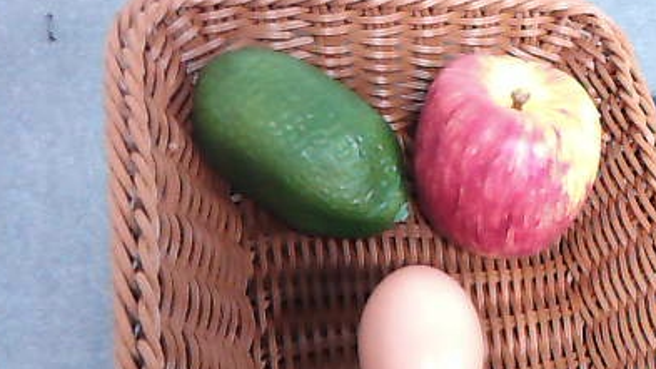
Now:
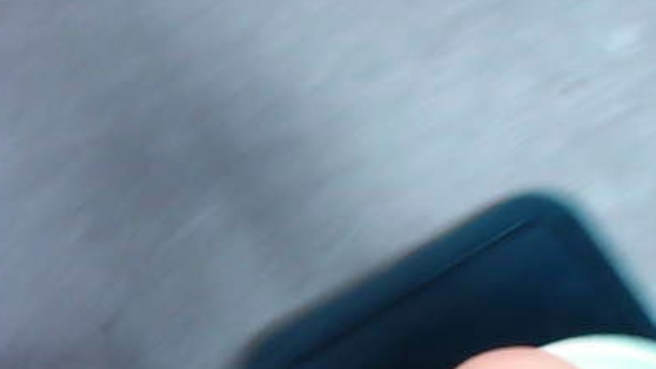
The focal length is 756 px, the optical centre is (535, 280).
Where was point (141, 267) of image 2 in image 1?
hidden
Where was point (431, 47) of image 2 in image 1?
out of view
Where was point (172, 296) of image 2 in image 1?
hidden
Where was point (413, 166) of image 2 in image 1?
out of view
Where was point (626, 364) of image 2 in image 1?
out of view
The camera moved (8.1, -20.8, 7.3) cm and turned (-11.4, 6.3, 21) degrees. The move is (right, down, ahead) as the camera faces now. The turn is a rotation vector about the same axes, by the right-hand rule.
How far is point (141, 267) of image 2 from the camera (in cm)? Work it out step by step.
Match in image 1: hidden, so can't triangulate
Depth by eye ≈ 30.5 cm
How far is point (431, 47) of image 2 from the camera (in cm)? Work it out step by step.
Match in image 1: out of view, so can't triangulate
Depth by eye ≈ 37.2 cm
